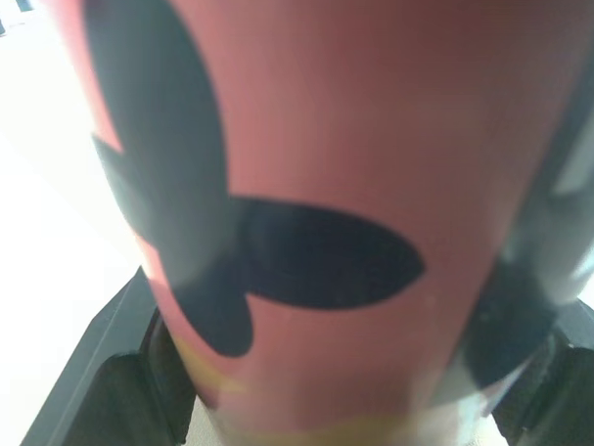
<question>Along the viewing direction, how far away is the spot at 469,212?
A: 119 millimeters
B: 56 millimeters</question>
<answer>B</answer>
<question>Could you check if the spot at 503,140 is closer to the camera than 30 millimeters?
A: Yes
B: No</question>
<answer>B</answer>
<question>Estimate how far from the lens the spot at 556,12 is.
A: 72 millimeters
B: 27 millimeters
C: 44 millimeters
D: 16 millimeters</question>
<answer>C</answer>
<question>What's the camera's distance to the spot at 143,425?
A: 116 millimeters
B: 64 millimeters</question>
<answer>B</answer>
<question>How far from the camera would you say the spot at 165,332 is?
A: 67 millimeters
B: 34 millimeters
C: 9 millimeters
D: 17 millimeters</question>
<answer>A</answer>
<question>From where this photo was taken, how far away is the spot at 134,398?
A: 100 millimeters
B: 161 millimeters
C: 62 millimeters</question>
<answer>C</answer>
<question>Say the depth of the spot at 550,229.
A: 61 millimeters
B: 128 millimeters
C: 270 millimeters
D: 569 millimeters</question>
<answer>A</answer>
